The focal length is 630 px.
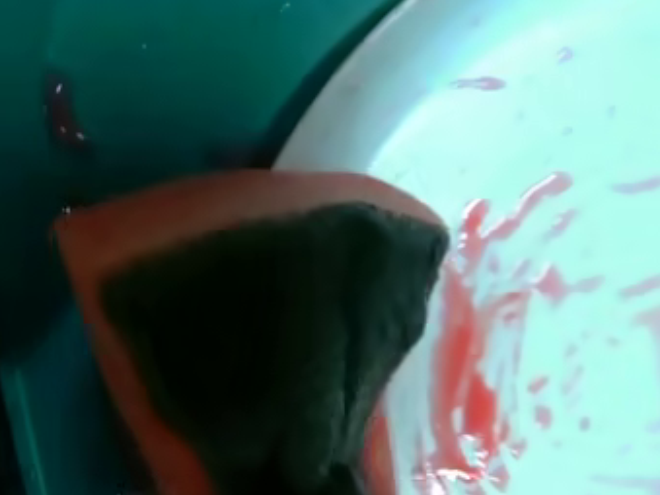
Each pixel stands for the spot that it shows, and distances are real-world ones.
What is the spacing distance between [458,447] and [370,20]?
0.088 metres

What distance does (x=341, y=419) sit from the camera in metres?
0.085

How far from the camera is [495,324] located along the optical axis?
0.423ft

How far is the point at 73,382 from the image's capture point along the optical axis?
0.401 ft

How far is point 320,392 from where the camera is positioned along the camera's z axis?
0.084 metres

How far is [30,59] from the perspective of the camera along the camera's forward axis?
4.34 inches

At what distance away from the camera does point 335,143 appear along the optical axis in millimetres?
118

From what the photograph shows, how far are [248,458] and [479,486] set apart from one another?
72mm

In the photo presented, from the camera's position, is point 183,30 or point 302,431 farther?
point 183,30

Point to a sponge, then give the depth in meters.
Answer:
(261,308), 0.087 meters

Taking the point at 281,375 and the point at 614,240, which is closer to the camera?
the point at 281,375

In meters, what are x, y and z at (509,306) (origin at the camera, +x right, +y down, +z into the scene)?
(0.036, 0.012, 0.129)

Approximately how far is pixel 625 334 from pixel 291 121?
3.19 inches

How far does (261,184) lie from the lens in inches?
4.31

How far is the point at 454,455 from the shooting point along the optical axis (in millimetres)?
135

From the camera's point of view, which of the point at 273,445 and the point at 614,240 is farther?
the point at 614,240

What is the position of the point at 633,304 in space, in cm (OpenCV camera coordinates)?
(6.2, 1.2, 13.1)

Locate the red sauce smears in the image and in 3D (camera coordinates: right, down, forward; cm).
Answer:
[477,326], at (3.0, 1.6, 12.9)

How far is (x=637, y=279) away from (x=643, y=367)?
19mm
